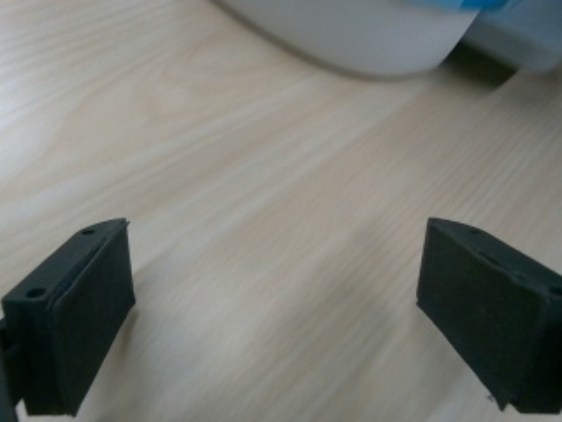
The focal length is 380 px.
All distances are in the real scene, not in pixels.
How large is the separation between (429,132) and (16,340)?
15.8 cm

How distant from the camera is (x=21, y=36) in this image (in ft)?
0.498

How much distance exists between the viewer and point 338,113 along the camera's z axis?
16.0 centimetres

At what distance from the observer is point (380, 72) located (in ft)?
0.556

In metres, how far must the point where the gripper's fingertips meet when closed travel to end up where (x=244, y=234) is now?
0.014

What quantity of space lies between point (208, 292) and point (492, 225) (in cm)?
10.4

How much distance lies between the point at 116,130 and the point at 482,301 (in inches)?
4.89

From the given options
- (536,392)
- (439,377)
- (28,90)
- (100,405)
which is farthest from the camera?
(28,90)

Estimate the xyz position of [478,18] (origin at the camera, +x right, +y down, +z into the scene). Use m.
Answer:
(0.079, -0.077, 0.160)

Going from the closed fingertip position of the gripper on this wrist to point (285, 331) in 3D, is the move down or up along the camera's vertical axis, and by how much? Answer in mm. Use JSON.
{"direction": "down", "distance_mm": 27}

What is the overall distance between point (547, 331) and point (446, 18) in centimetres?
12.3

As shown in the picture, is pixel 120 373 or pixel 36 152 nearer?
pixel 120 373

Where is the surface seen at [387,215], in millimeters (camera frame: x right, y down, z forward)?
(37, 2, 137)

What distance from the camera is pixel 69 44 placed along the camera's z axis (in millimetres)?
154

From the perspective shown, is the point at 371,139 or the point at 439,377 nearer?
the point at 439,377

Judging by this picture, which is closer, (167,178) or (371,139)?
(167,178)

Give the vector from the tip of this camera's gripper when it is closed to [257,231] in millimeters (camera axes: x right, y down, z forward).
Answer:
(-7, -1, 11)

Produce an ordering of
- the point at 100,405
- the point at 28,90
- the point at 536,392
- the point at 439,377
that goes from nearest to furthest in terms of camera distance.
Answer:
the point at 536,392
the point at 100,405
the point at 439,377
the point at 28,90

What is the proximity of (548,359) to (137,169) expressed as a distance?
0.389 feet

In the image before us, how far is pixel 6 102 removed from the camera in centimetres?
13.2

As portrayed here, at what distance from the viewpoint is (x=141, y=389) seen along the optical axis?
0.094 metres

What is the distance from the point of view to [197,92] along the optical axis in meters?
0.153

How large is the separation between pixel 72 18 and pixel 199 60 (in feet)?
0.204

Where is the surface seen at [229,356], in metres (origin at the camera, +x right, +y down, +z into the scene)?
(-0.014, 0.039, 0.103)

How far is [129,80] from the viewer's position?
15.0 cm

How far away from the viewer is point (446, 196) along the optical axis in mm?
147

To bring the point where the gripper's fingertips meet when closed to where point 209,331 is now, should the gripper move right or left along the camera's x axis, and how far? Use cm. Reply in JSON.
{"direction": "left", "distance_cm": 1.9}
